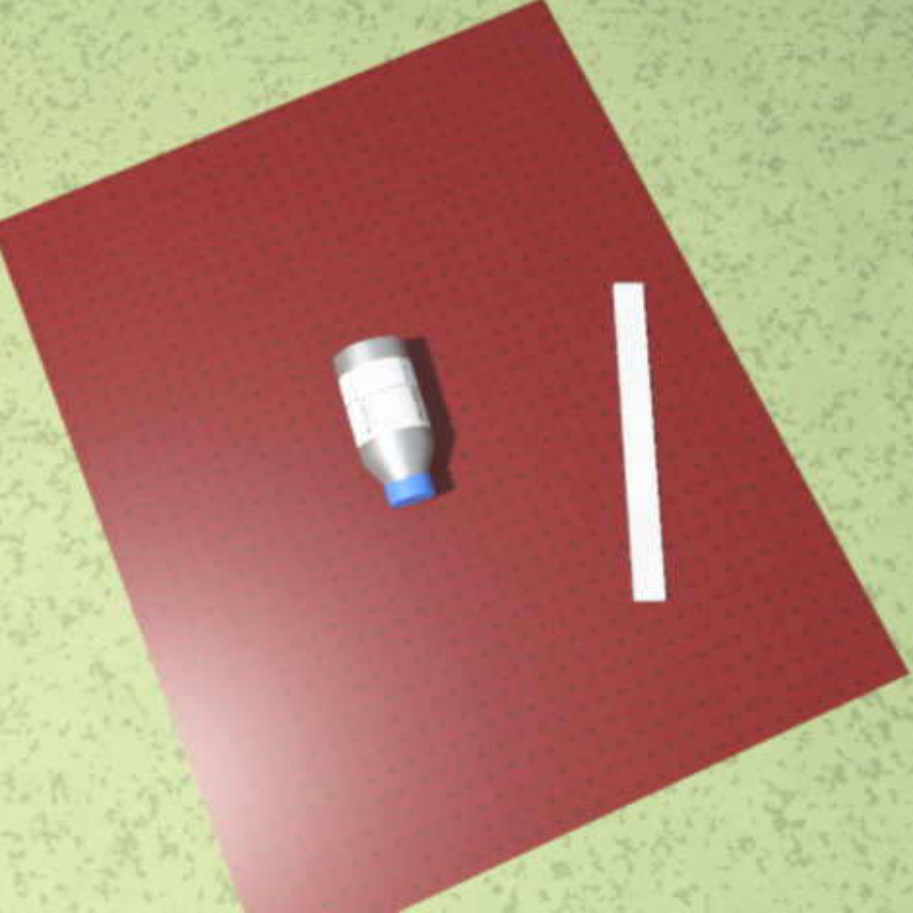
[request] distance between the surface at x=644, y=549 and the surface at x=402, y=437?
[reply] 7 inches.
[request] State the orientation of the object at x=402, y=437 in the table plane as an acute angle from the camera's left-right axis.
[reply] 73°.
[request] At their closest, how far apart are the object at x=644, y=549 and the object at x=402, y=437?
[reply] 5 inches.
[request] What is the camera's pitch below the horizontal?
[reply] 78°.
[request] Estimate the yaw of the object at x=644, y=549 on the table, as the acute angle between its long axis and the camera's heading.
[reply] 4°.
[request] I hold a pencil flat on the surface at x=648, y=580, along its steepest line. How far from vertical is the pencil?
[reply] 90°.
